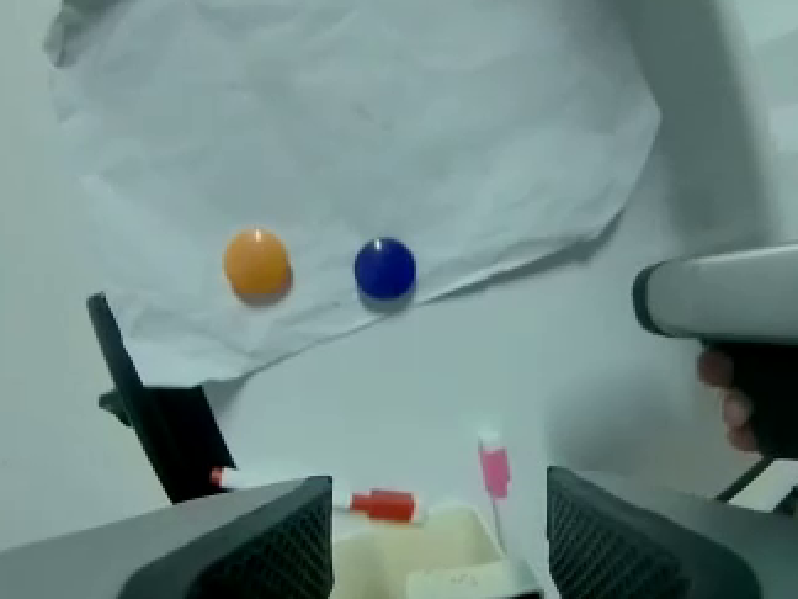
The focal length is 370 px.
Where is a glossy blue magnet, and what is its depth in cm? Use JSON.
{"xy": [382, 269], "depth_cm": 17.1}
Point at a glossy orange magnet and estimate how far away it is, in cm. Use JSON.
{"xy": [257, 264], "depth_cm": 15.8}
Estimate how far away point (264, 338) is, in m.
0.167
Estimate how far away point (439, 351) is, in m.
0.190
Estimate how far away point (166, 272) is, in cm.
14.8
